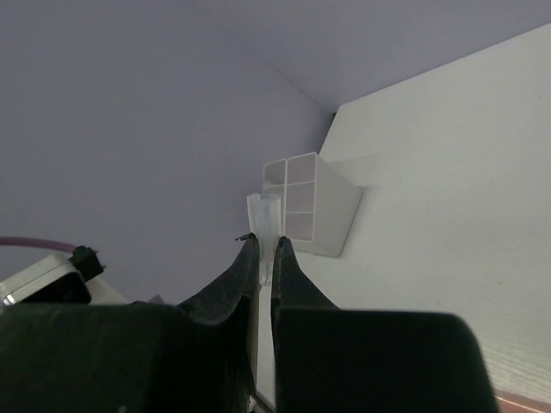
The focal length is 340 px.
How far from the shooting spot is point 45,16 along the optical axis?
23.97 inches

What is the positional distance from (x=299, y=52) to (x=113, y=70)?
1.318ft

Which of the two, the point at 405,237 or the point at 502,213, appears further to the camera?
the point at 405,237

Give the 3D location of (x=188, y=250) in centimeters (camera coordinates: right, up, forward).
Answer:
(-20.5, -10.2, 73.6)

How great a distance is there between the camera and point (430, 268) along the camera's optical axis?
464 mm

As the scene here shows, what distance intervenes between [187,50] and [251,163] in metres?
0.292

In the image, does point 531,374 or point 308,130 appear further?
point 308,130

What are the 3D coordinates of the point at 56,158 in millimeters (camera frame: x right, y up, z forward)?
(-414, 83, 611)

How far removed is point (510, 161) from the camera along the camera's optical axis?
1.467 feet

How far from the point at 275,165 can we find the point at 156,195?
25.9 centimetres

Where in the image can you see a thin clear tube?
[263, 215]

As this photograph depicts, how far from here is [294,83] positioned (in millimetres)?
900

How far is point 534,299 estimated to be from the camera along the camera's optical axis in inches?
13.79

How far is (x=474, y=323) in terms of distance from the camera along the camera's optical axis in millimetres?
384

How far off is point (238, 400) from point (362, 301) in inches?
19.15

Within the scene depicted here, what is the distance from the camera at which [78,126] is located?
0.632 metres

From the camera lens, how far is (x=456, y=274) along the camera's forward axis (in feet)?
1.408

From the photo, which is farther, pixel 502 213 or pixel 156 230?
pixel 156 230
